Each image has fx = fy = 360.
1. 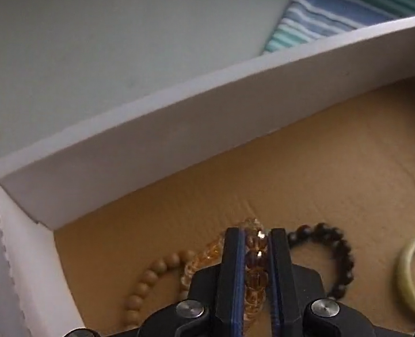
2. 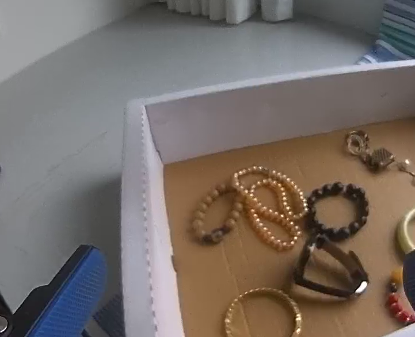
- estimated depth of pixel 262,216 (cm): 36.3
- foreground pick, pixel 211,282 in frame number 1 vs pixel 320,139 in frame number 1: pixel 211,282 in frame number 1
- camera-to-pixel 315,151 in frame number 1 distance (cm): 31.0
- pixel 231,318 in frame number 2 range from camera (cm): 29.0
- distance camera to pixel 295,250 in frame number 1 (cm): 26.3
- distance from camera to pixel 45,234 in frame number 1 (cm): 25.2
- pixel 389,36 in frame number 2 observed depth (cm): 58.7
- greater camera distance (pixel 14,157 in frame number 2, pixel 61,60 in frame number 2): pixel 61,60 in frame number 2
